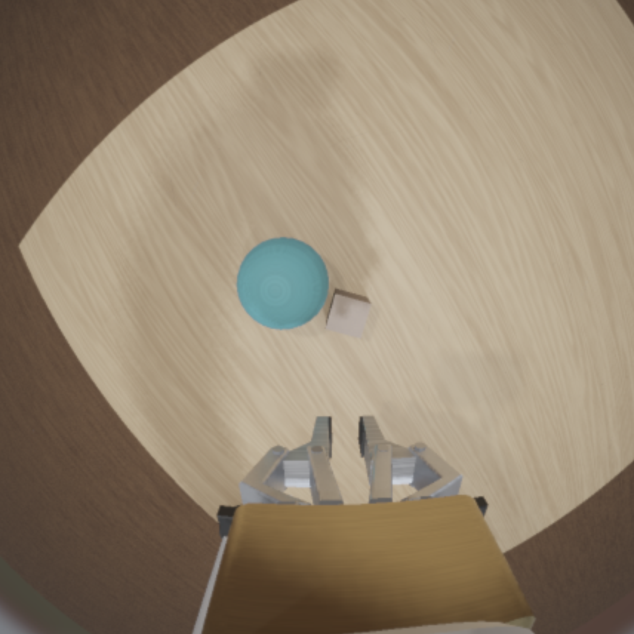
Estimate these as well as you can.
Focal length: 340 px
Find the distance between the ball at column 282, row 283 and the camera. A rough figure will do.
21 cm
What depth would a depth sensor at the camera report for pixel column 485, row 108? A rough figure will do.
23 cm
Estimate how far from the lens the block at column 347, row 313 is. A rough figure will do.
25 cm
